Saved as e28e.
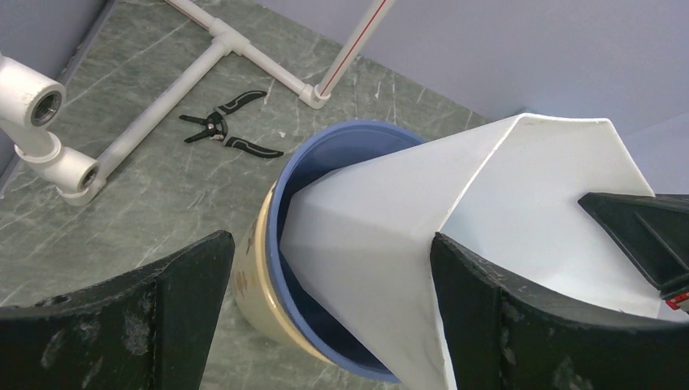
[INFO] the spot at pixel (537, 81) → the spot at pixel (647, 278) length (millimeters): 675
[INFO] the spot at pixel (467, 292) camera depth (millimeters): 102
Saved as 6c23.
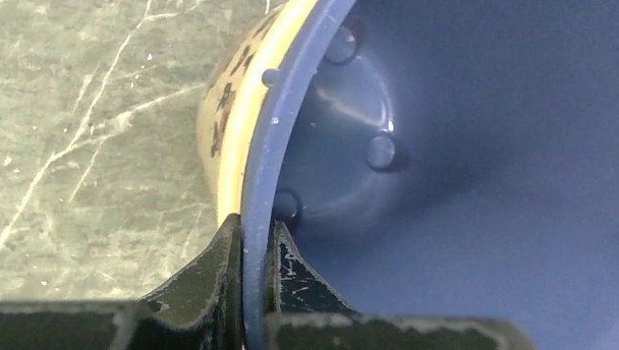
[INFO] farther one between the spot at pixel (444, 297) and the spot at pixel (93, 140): spot at pixel (93, 140)
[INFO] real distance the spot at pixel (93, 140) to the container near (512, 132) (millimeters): 315
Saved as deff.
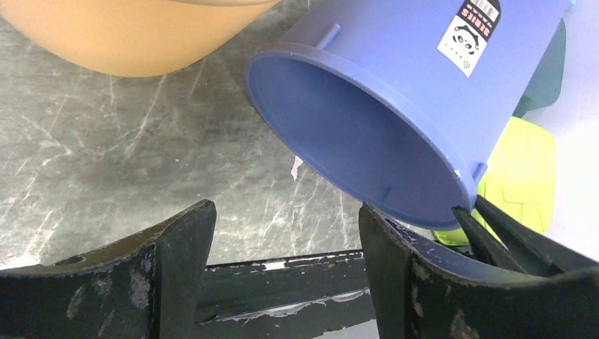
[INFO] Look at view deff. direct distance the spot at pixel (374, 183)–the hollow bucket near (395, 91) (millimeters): 186
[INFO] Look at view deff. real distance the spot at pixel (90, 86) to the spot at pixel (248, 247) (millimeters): 237
